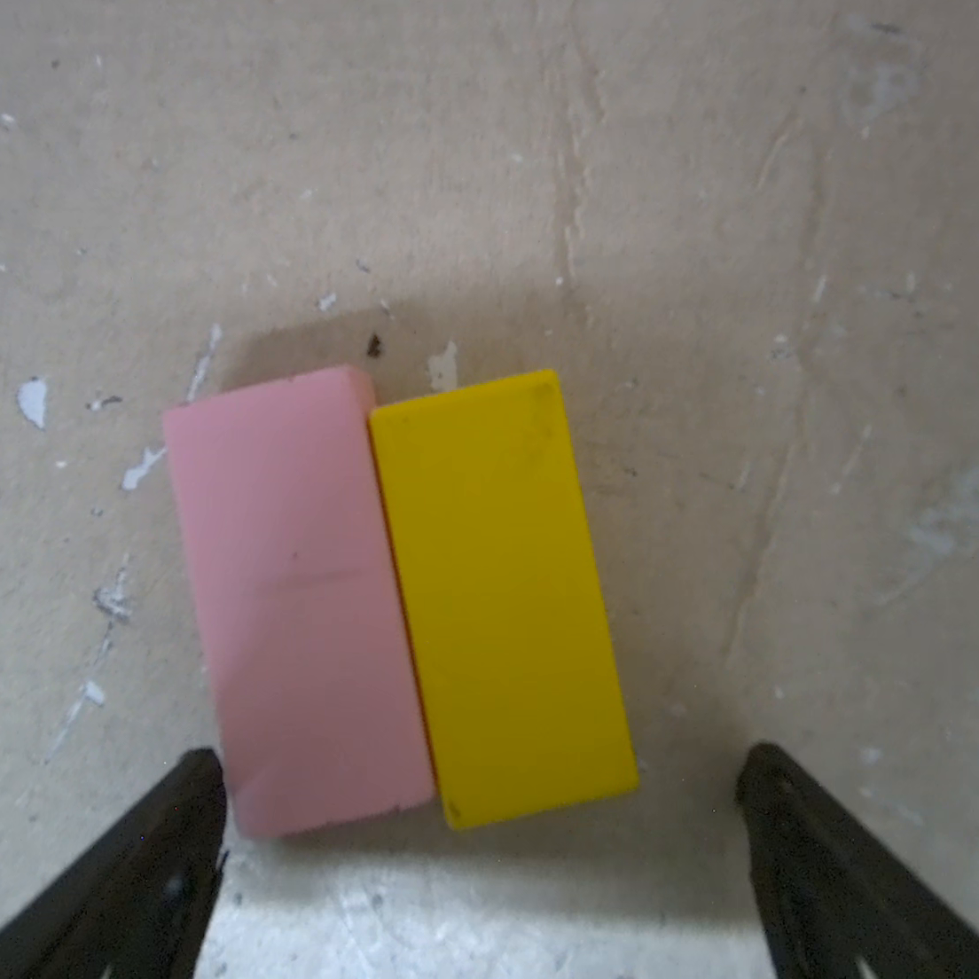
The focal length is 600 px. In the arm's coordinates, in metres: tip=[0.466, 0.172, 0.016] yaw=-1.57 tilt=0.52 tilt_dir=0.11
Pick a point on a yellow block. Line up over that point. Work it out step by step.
Yellow block: pixel (530, 744)
Spot straight below the gripper: (472, 786)
Offset right in the image ≈ 0.009 m
Offset up in the image ≈ 0.010 m
Image right, in the arm's axes = (cos(yaw), sin(yaw)) = (cos(-1.57), sin(-1.57)) = (0.001, -1.000)
Image up, in the arm's axes = (-sin(yaw), cos(yaw)) = (1.000, 0.001)
Move = offset right · image right + offset up · image up = 0.009 · (0.001, -1.000) + 0.010 · (1.000, 0.001) = (0.010, -0.009) m
Goal = tip + move = (0.466, 0.172) + (0.010, -0.009) = (0.476, 0.163) m
Distance to move = √(0.010² + (-0.009)²) = 0.013 m
Lined up to begin with (within 0.02 m)? 0.013 < 0.02, so yes
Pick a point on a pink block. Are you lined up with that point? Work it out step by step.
Pink block: pixel (270, 459)
Spot straight below the gripper: (472, 786)
Offset right in the image ≈ -0.029 m
Offset up in the image ≈ 0.048 m
Image right, in the arm's axes = (cos(yaw), sin(yaw)) = (cos(-1.57), sin(-1.57)) = (0.001, -1.000)
Image up, in the arm's axes = (-sin(yaw), cos(yaw)) = (1.000, 0.001)
Move = offset right · image right + offset up · image up = -0.029 · (0.001, -1.000) + 0.048 · (1.000, 0.001) = (0.048, 0.029) m
Goal = tip + move = (0.466, 0.172) + (0.048, 0.029) = (0.514, 0.201) m
Distance to move = √(0.048² + 0.029²) = 0.056 m
Lined up (within 0.02 m)? 0.056 ≥ 0.02, so no
